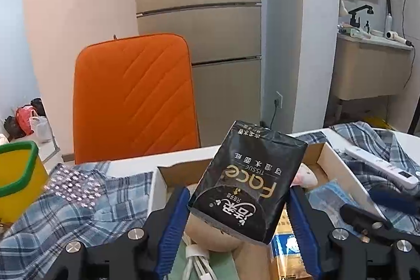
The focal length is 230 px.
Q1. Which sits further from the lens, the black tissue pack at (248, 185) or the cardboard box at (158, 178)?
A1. The cardboard box

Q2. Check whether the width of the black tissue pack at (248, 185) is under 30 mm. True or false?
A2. False

